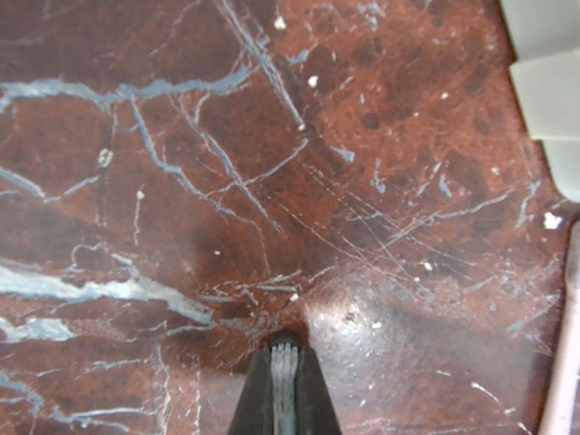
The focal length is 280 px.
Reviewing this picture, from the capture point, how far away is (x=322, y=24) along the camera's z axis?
0.232 ft

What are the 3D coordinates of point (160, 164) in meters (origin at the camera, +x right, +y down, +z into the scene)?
(-0.037, -0.014, 0.078)

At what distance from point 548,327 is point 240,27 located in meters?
0.139

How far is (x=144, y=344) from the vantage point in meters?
0.095

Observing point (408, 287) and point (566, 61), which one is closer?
point (566, 61)

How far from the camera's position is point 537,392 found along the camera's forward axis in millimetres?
113

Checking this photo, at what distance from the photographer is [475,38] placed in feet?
0.244

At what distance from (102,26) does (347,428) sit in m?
0.146

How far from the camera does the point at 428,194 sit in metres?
0.086

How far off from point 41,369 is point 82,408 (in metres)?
0.019

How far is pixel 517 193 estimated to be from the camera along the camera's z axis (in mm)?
88

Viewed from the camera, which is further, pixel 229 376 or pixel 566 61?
pixel 229 376

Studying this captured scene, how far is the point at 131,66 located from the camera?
0.071 meters

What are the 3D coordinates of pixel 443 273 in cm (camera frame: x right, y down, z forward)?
(5.1, 1.7, 9.5)

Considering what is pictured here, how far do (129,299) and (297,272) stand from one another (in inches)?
2.13

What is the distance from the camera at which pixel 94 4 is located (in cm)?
6.6

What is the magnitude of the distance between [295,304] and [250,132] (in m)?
0.054

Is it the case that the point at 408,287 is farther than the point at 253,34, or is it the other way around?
the point at 408,287

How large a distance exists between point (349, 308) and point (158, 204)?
0.225ft

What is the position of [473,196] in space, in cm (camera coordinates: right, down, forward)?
(5.7, -0.6, 8.8)

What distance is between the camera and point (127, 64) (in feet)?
0.231
